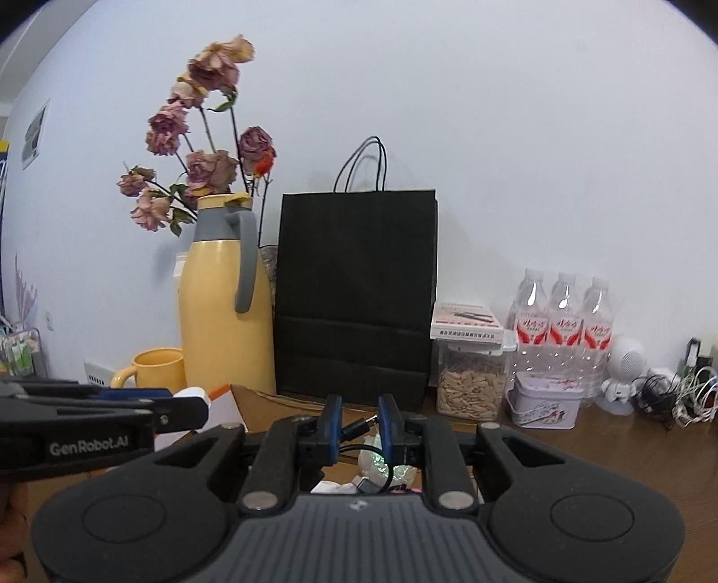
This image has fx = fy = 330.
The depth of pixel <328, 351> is 52.9 centimeters.
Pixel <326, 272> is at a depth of 51.3 centimeters.
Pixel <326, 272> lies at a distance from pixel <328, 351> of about 12.5 centimeters.
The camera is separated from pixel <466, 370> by 46.0 centimeters.
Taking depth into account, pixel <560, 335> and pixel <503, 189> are 26.5 centimeters apart.
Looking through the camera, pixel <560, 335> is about 47.8 centimeters away.
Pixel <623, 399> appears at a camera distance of 45.7 centimeters.
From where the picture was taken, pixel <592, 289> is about 47.2 centimeters away.
